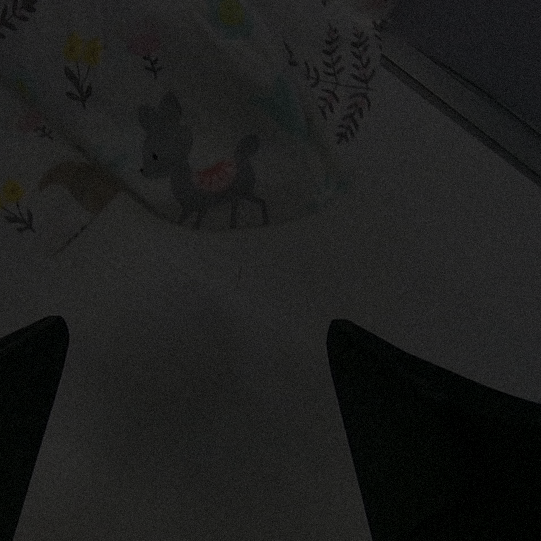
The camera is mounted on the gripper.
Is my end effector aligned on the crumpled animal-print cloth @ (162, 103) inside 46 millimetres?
Yep.
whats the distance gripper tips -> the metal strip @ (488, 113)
318 millimetres.
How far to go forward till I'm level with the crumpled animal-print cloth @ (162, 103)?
149 millimetres.
